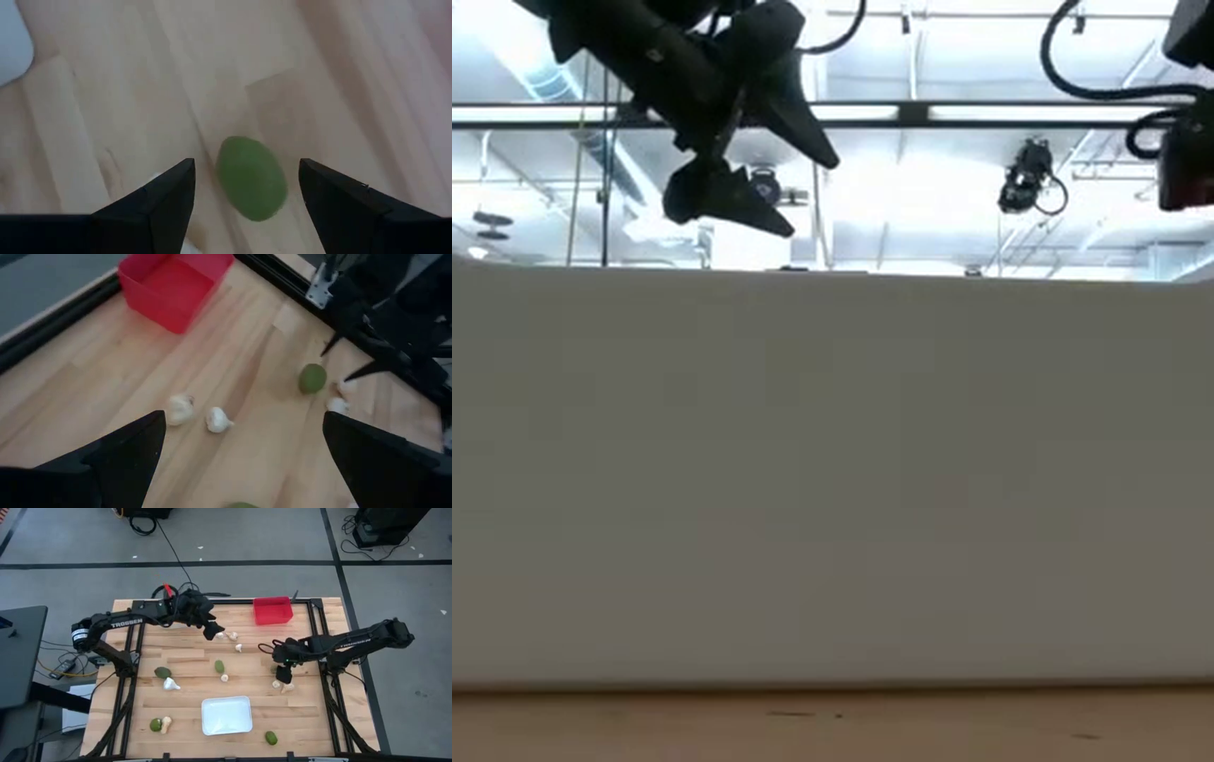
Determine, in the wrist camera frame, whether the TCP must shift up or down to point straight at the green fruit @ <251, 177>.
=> Down, as the camera sees it.
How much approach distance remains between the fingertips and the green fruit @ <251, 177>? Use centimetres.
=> 3.3 cm ahead.
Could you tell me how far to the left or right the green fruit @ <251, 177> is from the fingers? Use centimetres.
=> Just about 0.4 cm right.
